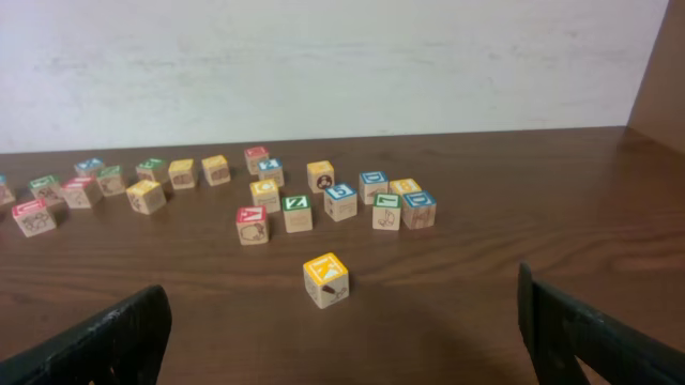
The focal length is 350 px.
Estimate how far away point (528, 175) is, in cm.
48.9
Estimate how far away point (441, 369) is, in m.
0.251
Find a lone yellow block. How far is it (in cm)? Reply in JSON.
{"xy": [326, 277], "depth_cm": 29.1}
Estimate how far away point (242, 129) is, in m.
0.608
